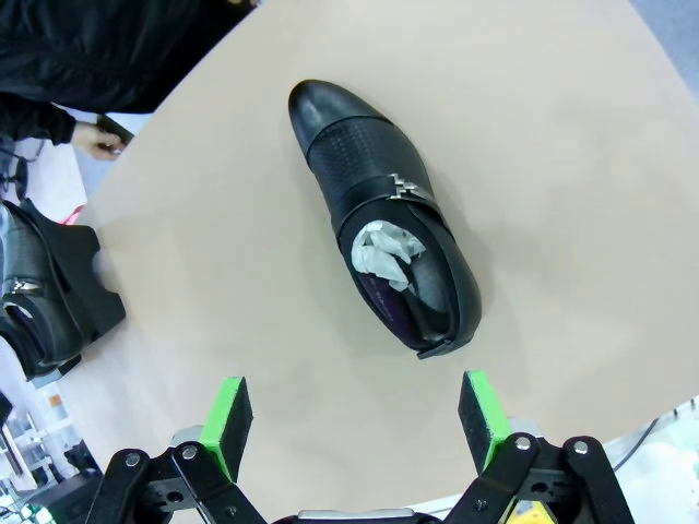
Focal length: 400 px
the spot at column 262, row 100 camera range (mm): 396
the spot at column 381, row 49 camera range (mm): 338
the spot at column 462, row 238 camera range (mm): 343
